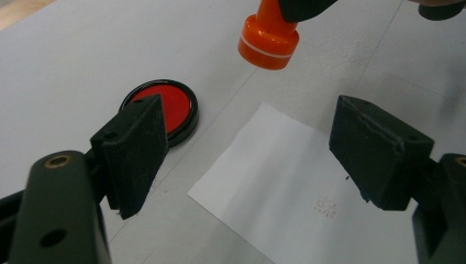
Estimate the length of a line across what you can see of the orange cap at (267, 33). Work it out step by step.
True span ≈ 2.4 cm
Opposite edges: (245, 23), (294, 45)
Span in the image = √((294 - 245)² + (45 - 23)²) = 54 px
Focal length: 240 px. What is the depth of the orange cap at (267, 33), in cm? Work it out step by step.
Distance = focal length · true span / span in the image = 240 · 2.4 / 54 = 10.7 cm
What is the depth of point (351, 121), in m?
0.080
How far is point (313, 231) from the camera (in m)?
0.163
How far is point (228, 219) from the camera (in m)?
0.168
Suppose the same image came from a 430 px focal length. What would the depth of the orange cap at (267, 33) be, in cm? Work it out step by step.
Distance = focal length · true span / span in the image = 430 · 2.4 / 54 = 19.1 cm
